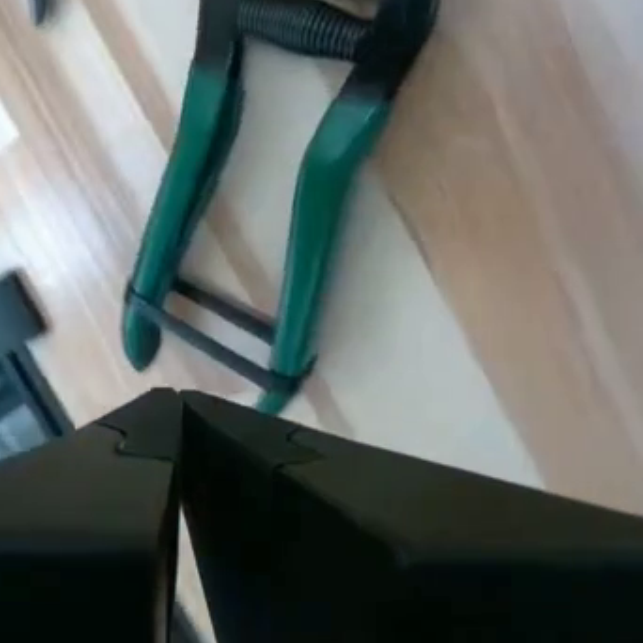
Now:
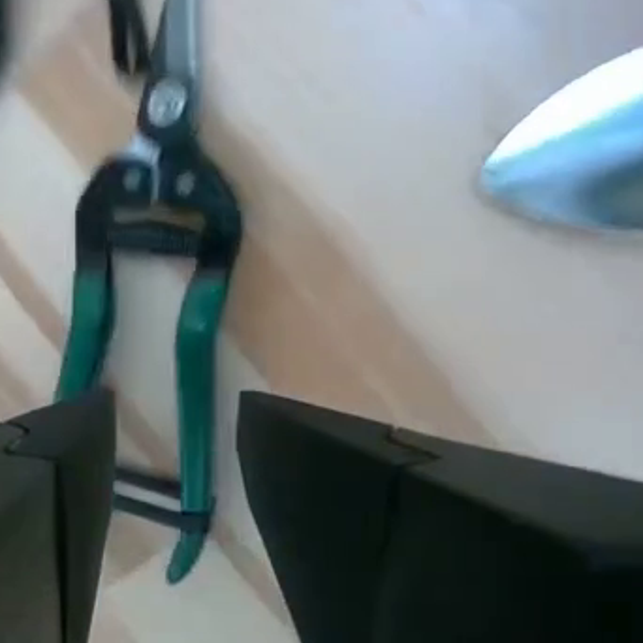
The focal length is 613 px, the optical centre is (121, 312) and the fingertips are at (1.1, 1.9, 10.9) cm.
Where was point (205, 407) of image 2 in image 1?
[321, 260]
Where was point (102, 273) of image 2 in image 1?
[225, 71]
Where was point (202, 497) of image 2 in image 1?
[295, 360]
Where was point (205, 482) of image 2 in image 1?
[303, 344]
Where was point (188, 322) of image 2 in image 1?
[322, 151]
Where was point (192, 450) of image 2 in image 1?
[294, 311]
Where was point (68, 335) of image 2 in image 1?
[175, 137]
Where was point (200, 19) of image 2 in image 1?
out of view
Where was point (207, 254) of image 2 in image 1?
[367, 63]
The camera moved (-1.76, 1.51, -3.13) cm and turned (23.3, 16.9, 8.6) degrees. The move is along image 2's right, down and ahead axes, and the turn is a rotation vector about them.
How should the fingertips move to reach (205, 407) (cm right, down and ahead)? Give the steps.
In image 1: (321, 260)
Lens distortion: small
Corrected for the turn = (321, 260) rotated by (-23.3, -16.9, -8.6) degrees = (145, 497)
Disparity in y = 497 - 407 = 90 px
Pixels from centre = 497 - 312 = 185 px
Depth = (focal length · move down - pixels from centre · move ahead) / disparity = (613 · 1.51 - 185 · (-3.13)) / 90 = (925.63 - (-579.05)) / 90 = 1504.68 / 90 = 16.7 cm
Right of the camera = (x - centre x) · depth / focal length = (205 - 121) · 16.7 / 613 = 2.3 cm
Down from the camera = (y - centre y) · depth / focal length = (407 - 312) · 16.7 / 613 = 2.6 cm
Offset = (right, down, depth) - fingertips = (2.3, 2.6, 16.7) - (1.1, 1.9, 10.9) = (1.2, 0.7, 5.8) cm
Would closing now pinch that exact spot? no
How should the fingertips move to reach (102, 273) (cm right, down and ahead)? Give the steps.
In image 1: (225, 71)
Lens distortion: small
Corrected for the turn = (225, 71) rotated by (-23.3, -16.9, -8.6) degrees = (24, 334)
Disparity in x = 24 - 102 = -78 px
Pixels from centre = 24 - 121 = -97 px
Depth = (focal length · move right - pixels from centre · move ahead) / disparity = (613 · (-1.76) - (-97) · (-3.13)) / (-78) = (-1078.88 - 303.61) / (-78) = -1382.49 / (-78) = 17.7 cm
Right of the camera = (x - centre x) · depth / focal length = (102 - 121) · 17.7 / 613 = -0.5 cm
Down from the camera = (y - centre y) · depth / focal length = (273 - 312) · 17.7 / 613 = -1.1 cm
Offset = (right, down, depth) - fingertips = (-0.5, -1.1, 17.7) - (1.1, 1.9, 10.9) = (-1.6, -3.0, 6.8) cm
Would closing now pinch that exact spot? no
